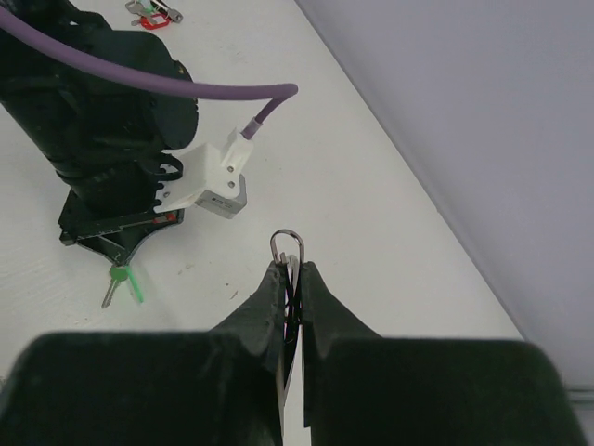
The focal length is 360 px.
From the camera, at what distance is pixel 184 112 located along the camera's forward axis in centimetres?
23.9

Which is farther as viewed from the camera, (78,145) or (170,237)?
(170,237)

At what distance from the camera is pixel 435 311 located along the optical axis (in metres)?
0.62

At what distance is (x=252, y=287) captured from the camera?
47.6cm

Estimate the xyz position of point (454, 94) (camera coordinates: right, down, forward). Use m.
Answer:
(0.283, -0.238, 0.650)

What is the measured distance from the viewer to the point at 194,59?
22.60 inches

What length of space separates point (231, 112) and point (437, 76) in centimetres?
38.3

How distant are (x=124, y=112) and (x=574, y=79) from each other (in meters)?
0.62

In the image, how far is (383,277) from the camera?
595 millimetres

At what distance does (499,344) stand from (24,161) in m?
0.50

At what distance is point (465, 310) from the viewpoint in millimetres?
663

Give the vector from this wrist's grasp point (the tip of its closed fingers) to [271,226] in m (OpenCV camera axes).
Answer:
(-0.038, -0.017, 0.377)

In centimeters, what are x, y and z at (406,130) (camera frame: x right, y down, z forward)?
(22.2, -19.6, 74.3)

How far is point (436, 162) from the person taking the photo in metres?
0.73

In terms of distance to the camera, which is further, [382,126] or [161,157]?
[382,126]

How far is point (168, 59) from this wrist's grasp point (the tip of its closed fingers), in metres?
0.15

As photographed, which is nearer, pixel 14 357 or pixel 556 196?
pixel 14 357

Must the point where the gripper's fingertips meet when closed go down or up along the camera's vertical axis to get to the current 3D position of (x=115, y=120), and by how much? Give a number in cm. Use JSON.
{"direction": "up", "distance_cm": 8.2}

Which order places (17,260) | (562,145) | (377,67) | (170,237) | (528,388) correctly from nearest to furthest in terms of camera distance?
1. (528,388)
2. (17,260)
3. (170,237)
4. (562,145)
5. (377,67)

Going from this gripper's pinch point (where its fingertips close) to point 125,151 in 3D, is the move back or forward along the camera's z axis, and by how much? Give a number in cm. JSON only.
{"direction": "forward", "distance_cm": 9.7}

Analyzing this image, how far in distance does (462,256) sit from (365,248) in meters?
0.25

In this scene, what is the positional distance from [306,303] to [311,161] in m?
0.53

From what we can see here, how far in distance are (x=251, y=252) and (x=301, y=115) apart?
0.28 metres

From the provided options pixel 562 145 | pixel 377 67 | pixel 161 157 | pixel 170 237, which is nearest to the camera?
pixel 161 157

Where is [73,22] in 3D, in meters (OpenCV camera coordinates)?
(-0.142, -0.128, 0.226)

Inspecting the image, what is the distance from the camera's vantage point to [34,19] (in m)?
0.21

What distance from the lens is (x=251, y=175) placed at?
0.54 meters
